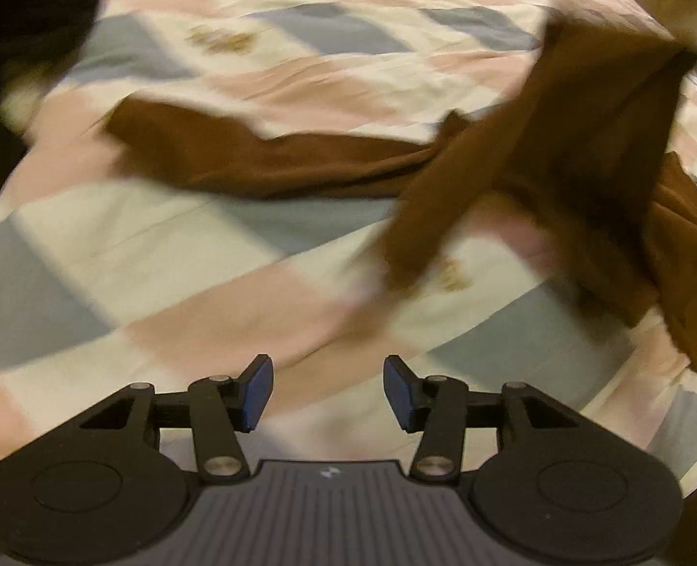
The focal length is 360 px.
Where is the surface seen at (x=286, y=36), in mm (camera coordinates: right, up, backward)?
(-71, 297, -358)

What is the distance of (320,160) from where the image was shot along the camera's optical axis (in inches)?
11.59

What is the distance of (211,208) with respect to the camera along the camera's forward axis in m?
0.262

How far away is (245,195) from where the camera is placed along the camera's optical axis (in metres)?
0.272

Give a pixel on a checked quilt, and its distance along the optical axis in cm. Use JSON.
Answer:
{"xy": [153, 237], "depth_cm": 24.6}

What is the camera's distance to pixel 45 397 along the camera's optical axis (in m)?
0.199

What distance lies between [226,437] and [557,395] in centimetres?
28.9

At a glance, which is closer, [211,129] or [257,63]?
[211,129]

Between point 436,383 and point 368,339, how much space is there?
0.166 meters

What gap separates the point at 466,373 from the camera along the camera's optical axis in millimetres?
267

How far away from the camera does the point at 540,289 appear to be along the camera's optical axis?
0.957 ft

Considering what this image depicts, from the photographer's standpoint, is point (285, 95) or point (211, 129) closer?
point (211, 129)

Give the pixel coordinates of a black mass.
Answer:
(2, 62)

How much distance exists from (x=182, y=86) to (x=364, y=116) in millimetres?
192

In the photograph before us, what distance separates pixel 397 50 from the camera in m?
0.389

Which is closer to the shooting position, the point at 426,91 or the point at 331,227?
the point at 331,227

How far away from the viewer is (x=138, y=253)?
0.791ft

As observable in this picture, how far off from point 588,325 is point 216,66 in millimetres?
467

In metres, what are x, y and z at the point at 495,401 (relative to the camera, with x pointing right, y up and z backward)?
(0.042, -0.033, -0.092)
